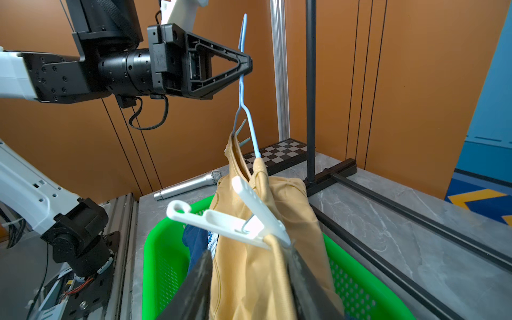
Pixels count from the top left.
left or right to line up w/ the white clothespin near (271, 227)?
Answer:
right
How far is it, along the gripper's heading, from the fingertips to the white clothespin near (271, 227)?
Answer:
about 0.7 cm
